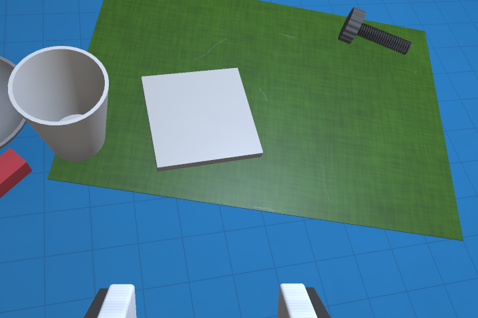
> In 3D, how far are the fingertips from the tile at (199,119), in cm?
28.9 centimeters
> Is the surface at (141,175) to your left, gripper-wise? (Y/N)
Y
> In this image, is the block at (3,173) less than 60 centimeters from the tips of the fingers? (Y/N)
Y
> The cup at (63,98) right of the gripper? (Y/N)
N
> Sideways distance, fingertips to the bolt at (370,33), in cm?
18.6 centimeters to the right
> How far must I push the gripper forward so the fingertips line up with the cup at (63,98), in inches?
10.3 inches
